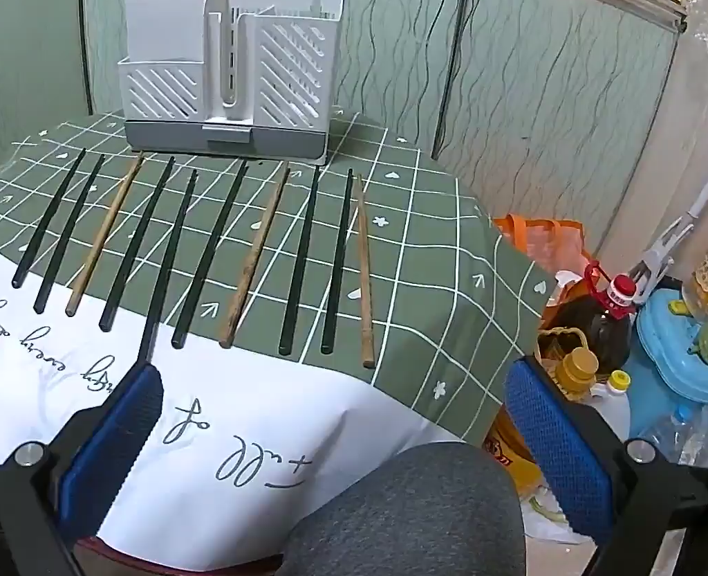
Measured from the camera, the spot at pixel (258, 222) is 0.364 m away.
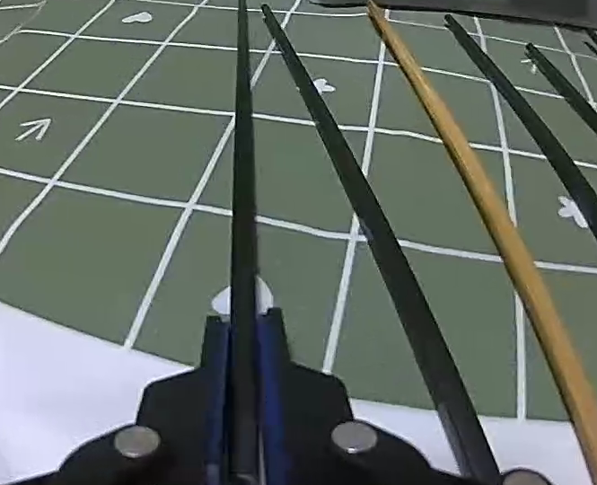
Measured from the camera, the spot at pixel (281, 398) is 0.093 m away.
